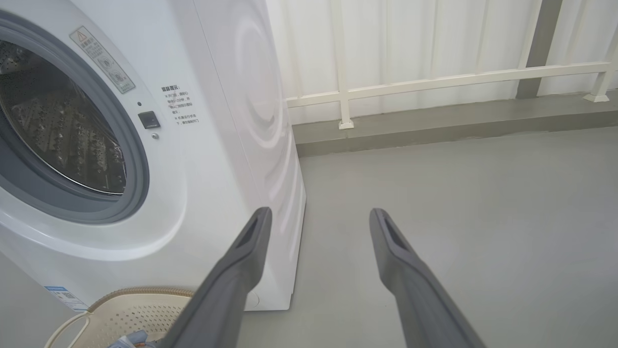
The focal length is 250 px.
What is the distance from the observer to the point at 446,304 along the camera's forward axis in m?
0.06

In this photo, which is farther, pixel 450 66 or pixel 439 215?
pixel 450 66

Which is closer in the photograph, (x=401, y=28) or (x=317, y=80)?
(x=401, y=28)

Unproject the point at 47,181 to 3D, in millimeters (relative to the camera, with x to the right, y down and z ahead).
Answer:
(-514, 13, 475)

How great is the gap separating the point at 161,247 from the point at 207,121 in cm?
27.1

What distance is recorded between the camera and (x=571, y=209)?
25.94 inches

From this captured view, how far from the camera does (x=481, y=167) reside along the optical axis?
909mm

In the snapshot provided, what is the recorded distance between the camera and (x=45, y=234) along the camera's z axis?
47.1 cm

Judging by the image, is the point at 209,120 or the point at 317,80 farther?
the point at 317,80

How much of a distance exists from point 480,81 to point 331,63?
0.67m

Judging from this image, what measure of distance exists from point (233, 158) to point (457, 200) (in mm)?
727

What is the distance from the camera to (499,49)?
106.0 centimetres

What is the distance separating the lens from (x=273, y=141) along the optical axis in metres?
0.55

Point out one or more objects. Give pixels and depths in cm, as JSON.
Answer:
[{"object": "white railing", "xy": [444, 79], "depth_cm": 113.5}]

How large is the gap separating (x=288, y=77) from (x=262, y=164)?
87.9cm

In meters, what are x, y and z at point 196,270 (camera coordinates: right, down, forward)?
(-0.219, 0.185, 0.467)

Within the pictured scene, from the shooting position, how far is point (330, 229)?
76.3 cm

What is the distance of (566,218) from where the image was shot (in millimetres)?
636
